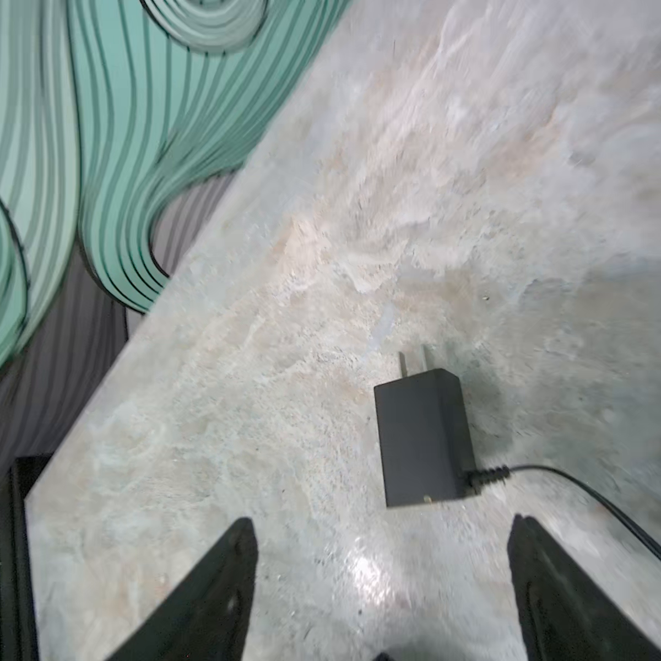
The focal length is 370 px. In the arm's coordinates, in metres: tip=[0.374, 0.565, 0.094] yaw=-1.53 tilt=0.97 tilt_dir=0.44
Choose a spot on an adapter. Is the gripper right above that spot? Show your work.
Adapter: pixel (421, 440)
Going straight down, the gripper lands at: (470, 517)
Offset right in the picture: about -0.010 m
Offset up in the picture: about 0.027 m
Picture right, in the arm's axes = (cos(yaw), sin(yaw)) = (cos(-1.53), sin(-1.53)) = (0.041, -0.999)
Picture up, in the arm's axes = (-sin(yaw), cos(yaw)) = (0.999, 0.041)
Move = offset right * picture right + offset up * picture up = -0.010 * (0.041, -0.999) + 0.027 * (0.999, 0.041) = (0.027, 0.011) m
Goal = tip + move = (0.374, 0.565) + (0.027, 0.011) = (0.401, 0.576) m
Length of the move = sqrt(0.027^2 + 0.011^2) = 0.029 m
Lined up (within 0.02 m)? 0.029 >= 0.02, so no
